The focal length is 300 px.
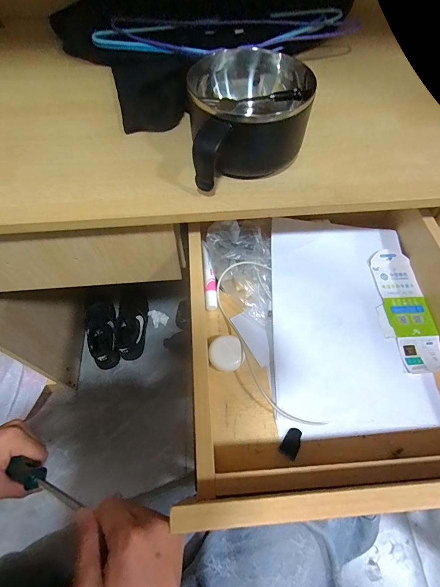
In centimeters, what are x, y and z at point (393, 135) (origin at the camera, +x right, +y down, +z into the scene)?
(24.7, -22.5, 43.4)

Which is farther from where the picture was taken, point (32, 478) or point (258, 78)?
point (258, 78)

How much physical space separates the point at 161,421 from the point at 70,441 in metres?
0.27

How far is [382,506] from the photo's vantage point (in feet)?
0.76

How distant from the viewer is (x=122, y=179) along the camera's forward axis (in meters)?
0.39

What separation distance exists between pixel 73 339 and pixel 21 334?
28.5cm

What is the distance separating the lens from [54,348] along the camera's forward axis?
2.797 ft

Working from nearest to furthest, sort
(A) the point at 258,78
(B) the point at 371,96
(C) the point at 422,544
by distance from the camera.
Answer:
(A) the point at 258,78, (B) the point at 371,96, (C) the point at 422,544

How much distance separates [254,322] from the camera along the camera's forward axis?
1.443 ft

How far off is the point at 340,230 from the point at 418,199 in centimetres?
12.7

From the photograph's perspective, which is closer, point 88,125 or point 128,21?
point 88,125

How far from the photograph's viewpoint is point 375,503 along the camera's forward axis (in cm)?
23.4

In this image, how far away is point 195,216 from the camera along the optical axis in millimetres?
368

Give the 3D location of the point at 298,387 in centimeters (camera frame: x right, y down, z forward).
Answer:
(10.0, 12.0, 39.2)

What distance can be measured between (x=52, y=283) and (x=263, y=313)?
342 millimetres

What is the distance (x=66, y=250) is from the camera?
1.405 feet

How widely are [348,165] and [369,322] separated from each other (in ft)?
0.70

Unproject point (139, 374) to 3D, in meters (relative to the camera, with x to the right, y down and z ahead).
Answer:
(-0.265, 0.265, 1.005)

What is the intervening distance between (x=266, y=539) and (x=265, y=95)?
20.69 inches

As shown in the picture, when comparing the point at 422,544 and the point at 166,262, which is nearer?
the point at 166,262

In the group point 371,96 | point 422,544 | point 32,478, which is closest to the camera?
point 32,478

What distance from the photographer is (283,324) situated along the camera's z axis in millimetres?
429

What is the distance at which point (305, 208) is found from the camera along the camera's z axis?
1.222 feet
